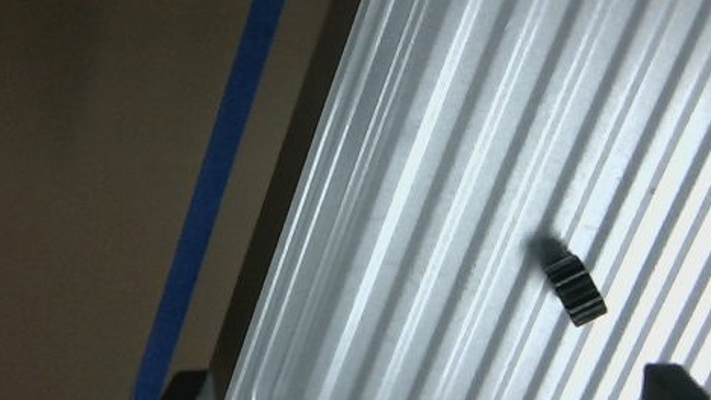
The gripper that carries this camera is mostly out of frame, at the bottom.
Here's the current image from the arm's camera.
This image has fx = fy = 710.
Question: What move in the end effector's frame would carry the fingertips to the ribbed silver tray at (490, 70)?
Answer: 2.7 cm right, 6.9 cm up and 7.7 cm forward

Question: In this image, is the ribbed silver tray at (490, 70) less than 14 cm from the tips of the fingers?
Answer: yes

